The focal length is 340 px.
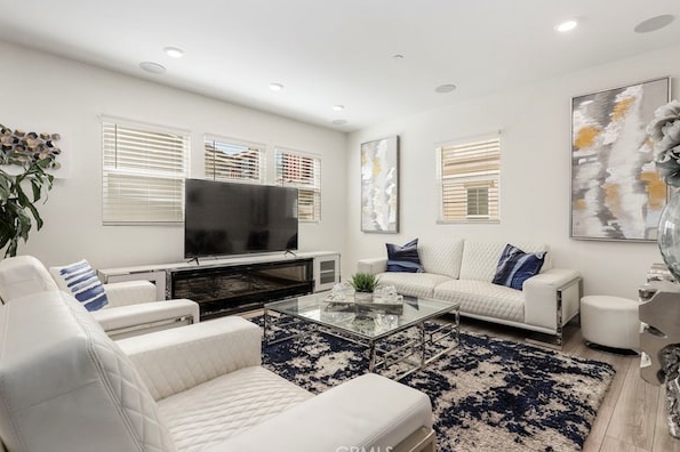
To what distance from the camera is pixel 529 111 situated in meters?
3.75

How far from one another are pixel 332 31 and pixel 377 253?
3388mm

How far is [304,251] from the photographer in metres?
5.15

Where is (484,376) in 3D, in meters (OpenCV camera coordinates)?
(0.98, 1.02, 2.30)

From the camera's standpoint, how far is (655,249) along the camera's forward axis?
301 centimetres

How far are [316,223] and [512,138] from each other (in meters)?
2.98

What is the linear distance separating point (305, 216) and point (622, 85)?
402cm

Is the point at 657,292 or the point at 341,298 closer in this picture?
the point at 657,292

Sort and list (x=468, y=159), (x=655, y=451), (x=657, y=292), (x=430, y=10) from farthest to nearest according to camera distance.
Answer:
1. (x=468, y=159)
2. (x=430, y=10)
3. (x=655, y=451)
4. (x=657, y=292)

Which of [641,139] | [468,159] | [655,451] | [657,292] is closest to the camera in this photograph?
[657,292]

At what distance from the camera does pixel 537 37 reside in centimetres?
276

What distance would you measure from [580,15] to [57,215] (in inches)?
186

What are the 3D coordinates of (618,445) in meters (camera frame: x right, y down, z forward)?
(1.32, 1.04, 1.60)

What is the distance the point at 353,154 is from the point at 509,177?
8.43 ft

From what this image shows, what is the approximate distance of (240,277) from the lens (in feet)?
13.1

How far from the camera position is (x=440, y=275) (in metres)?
4.10

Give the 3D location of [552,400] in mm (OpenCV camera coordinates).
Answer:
(1249, 1023, 1991)

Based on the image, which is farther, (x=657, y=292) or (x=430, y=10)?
(x=430, y=10)

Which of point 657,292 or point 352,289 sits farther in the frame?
point 352,289

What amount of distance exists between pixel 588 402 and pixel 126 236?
4.13 m

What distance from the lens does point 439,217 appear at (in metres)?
4.57

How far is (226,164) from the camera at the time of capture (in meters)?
4.35

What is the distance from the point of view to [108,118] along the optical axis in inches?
135
